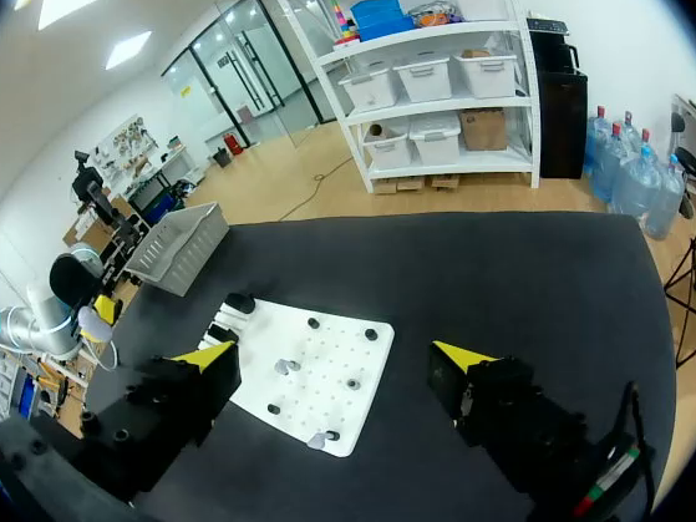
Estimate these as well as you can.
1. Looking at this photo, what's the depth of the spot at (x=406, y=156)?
Roughly 1.54 meters.
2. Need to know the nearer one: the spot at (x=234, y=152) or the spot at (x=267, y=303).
The spot at (x=267, y=303).
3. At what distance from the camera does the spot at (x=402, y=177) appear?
Roughly 1.75 meters.
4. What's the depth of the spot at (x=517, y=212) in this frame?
Roughly 0.33 meters.
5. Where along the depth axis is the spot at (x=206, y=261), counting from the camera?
Roughly 0.56 meters.
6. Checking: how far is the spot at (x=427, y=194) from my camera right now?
Roughly 1.61 meters.
